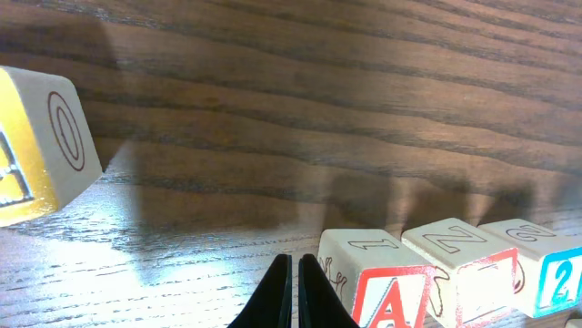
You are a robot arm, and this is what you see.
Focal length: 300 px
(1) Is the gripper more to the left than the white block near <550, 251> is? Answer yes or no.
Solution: Yes.
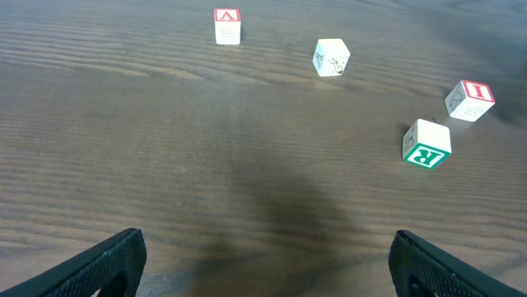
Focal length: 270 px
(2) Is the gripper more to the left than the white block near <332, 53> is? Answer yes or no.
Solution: Yes.
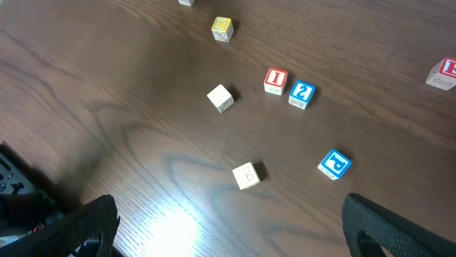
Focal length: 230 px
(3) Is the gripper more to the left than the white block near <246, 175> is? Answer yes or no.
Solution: Yes.
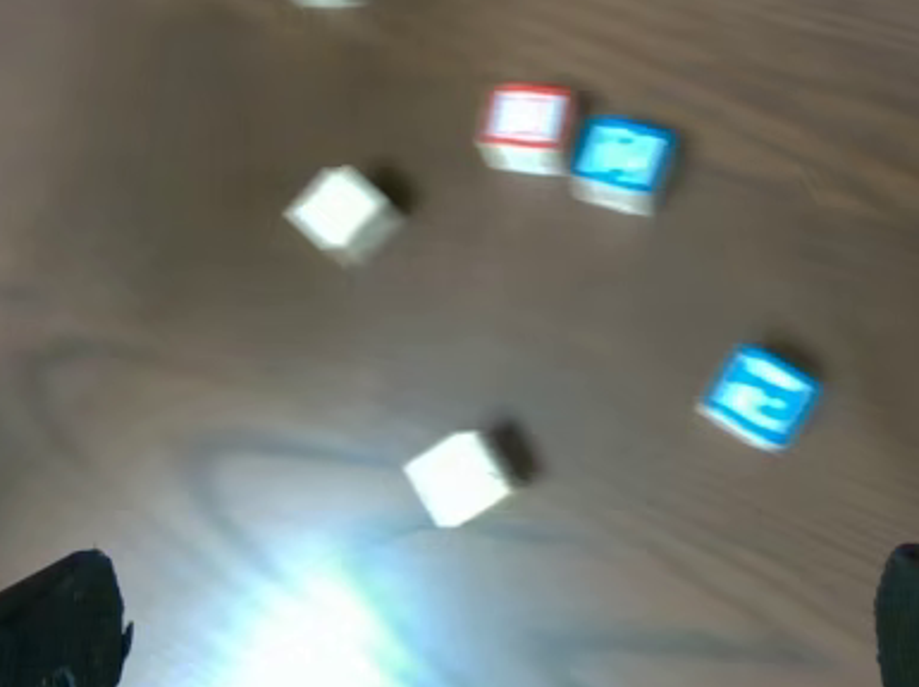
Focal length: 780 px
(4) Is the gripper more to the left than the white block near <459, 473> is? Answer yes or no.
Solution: No.
